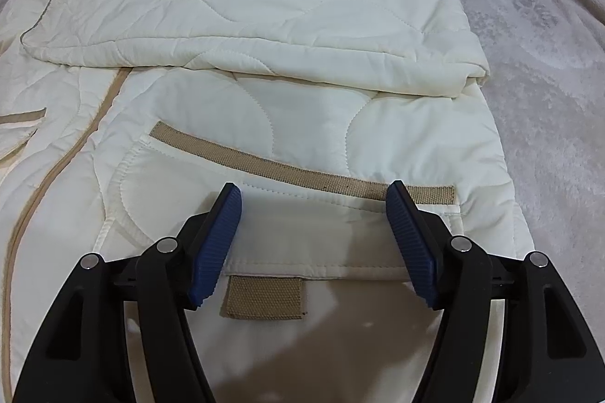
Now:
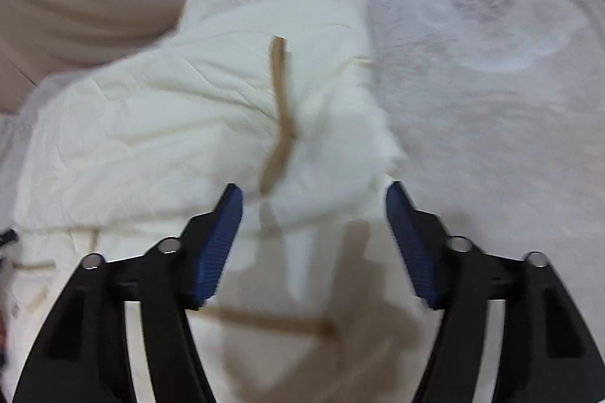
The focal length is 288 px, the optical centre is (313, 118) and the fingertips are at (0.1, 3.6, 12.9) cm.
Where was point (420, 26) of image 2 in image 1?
[488, 6]
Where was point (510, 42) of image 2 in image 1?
[552, 46]
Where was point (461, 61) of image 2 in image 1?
[519, 42]
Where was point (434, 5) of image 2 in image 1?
out of view
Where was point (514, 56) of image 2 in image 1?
[554, 57]
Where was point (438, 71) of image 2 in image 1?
[505, 41]
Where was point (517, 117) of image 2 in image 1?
[554, 95]
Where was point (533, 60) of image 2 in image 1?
[567, 65]
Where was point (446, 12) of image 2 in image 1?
[507, 6]
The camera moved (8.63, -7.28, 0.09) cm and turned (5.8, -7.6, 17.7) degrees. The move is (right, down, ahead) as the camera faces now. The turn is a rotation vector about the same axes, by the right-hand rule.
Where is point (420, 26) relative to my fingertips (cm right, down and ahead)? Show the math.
Match in image 1: (488, 6)
Lens distortion: too large to triangulate
Depth ≈ 24.9 cm
Right of the camera ≈ 10.2 cm
Down from the camera ≈ -8.7 cm
From the fingertips = (right, down, depth) - fingertips = (10.2, -8.7, 24.9) - (0.1, 3.6, 12.9) = (10.1, -12.3, 12.0) cm
Between the fingers? no
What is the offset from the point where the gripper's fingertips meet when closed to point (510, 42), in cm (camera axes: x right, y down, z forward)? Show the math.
Match in image 1: (552, 46)
Lens distortion: too large to triangulate
Depth ≈ 20.2 cm
Right of the camera ≈ 17.3 cm
Down from the camera ≈ -6.7 cm
From the fingertips = (right, down, depth) - fingertips = (17.3, -6.7, 20.2) - (0.1, 3.6, 12.9) = (17.2, -10.3, 7.3) cm
Between the fingers? no
